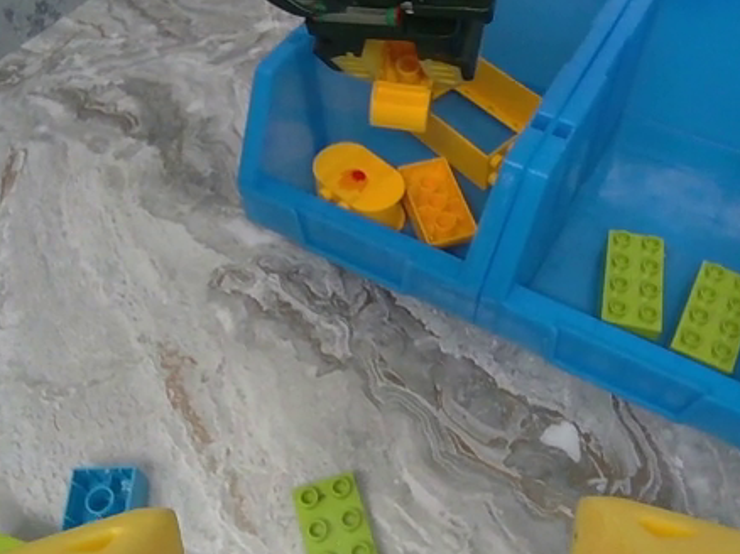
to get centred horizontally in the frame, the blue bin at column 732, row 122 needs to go left.
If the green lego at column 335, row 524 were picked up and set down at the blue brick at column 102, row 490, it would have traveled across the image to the left.
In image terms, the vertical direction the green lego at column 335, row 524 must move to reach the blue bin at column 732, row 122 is up.
